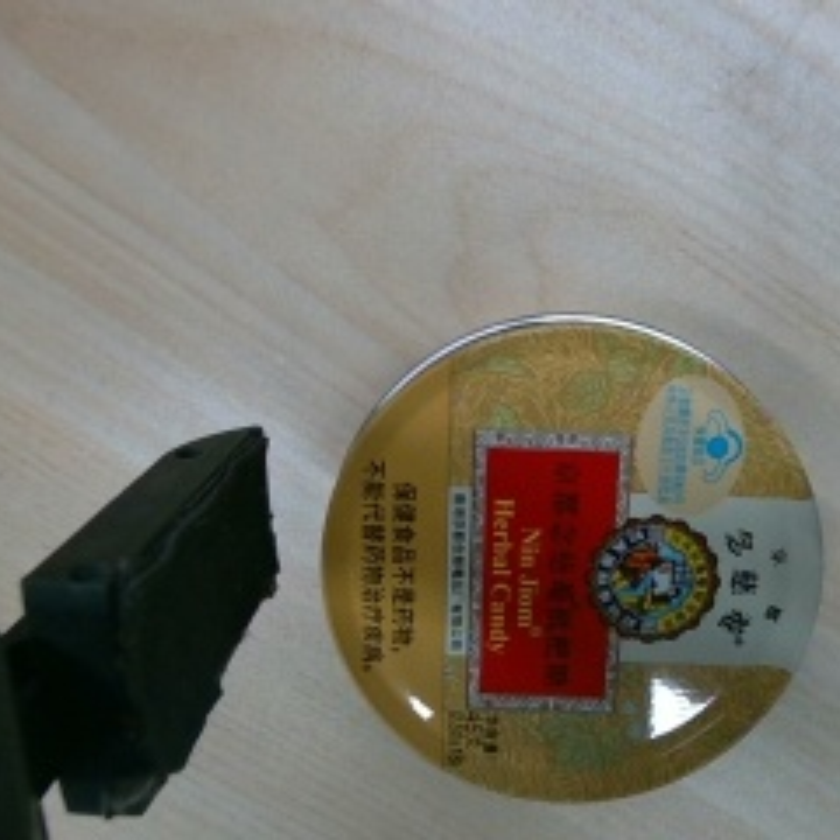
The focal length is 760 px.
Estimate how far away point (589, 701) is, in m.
0.108
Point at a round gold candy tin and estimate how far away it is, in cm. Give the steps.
Pixel: (572, 544)
Endpoints: (398, 385), (744, 732)
Size in pixels = sqrt((744 - 398)^2 + (732 - 385)^2) = 490 px
Physical size: about 7.0 cm
Distance from the camera = focal length * physical size / size in pixels = 760 * 7.0 / 490 = 10.9 cm
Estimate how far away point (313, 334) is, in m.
0.125
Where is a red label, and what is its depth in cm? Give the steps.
Pixel: (551, 491)
Endpoints: (542, 697), (552, 448)
Size in pixels = sqrt((552 - 542)^2 + (697 - 448)^2) = 249 px
Physical size: about 3.6 cm
Distance from the camera = focal length * physical size / size in pixels = 760 * 3.6 / 249 = 11.0 cm
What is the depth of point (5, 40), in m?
0.118
